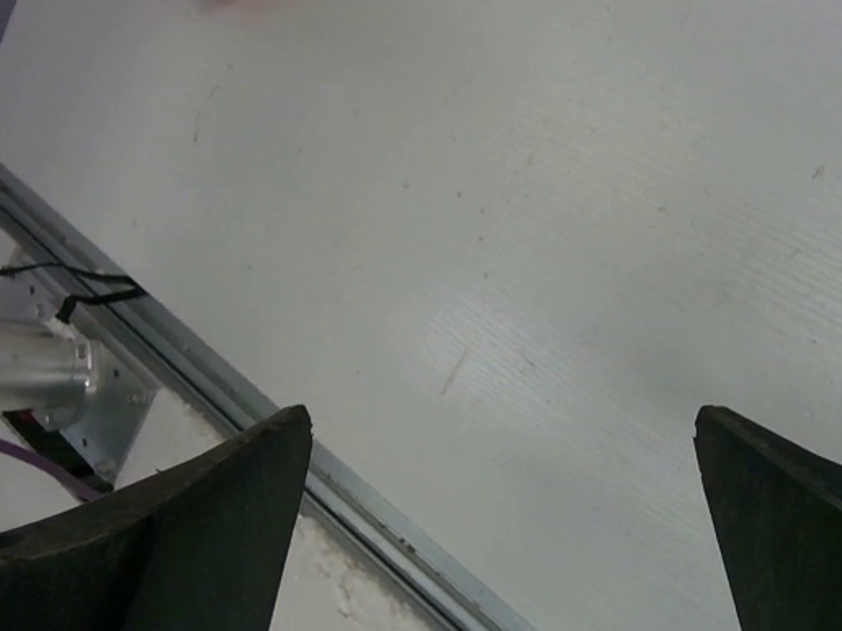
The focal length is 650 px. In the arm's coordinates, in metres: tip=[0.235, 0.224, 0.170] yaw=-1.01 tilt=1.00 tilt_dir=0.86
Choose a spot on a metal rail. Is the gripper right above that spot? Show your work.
Metal rail: pixel (386, 532)
Spot straight below the gripper: (658, 403)
Offset right in the image: about -0.160 m
Offset up in the image: about -0.076 m
Image right, in the arm's axes = (cos(yaw), sin(yaw)) = (cos(-1.01), sin(-1.01)) = (0.532, -0.847)
Image up, in the arm's axes = (-sin(yaw), cos(yaw)) = (0.847, 0.532)
Move = offset right * image right + offset up * image up = -0.160 * (0.532, -0.847) + (-0.076) * (0.847, 0.532) = (-0.149, 0.095) m
Target = tip + move = (0.235, 0.224) + (-0.149, 0.095) = (0.086, 0.319) m
Length of the move = sqrt((-0.149)^2 + 0.095^2) = 0.177 m
Lined up (within 0.02 m)? 0.177 >= 0.02, so no
